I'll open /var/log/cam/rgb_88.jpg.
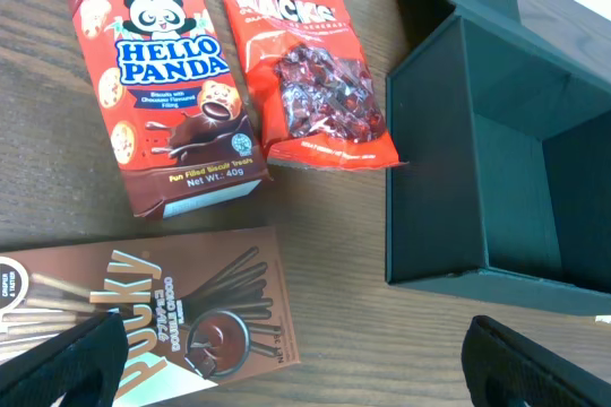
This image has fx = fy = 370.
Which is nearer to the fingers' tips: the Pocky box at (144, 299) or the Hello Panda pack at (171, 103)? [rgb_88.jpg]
The Pocky box
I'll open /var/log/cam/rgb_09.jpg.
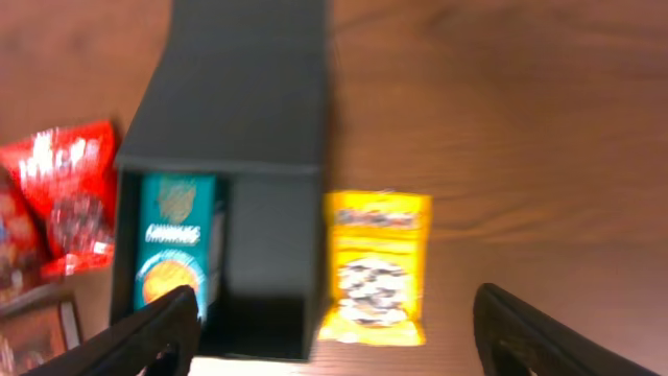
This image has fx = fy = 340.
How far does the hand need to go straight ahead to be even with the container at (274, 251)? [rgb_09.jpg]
Approx. 0.257 metres
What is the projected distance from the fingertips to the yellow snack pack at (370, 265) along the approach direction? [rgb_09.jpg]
Approx. 0.232 metres
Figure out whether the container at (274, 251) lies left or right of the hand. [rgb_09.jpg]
Left
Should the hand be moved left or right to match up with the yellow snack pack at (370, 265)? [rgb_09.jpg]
Right
